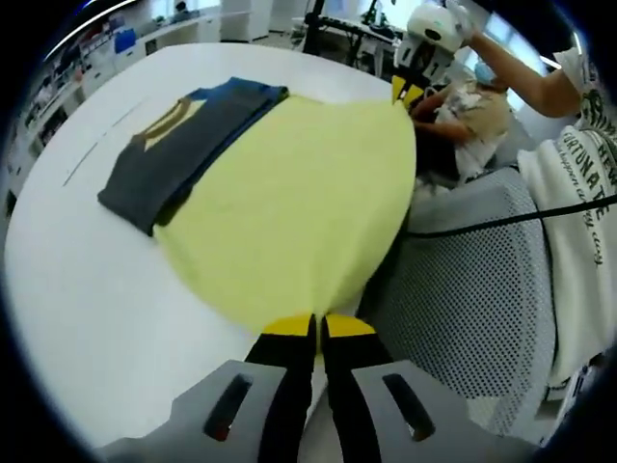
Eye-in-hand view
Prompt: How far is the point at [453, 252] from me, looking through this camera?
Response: It's about 147 mm away.

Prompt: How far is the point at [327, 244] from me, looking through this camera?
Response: It's about 165 mm away.

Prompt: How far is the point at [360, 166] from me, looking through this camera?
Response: It's about 213 mm away.

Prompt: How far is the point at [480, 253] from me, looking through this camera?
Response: It's about 121 mm away.

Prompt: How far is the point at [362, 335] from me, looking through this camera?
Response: It's about 83 mm away.

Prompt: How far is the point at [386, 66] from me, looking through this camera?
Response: It's about 1446 mm away.

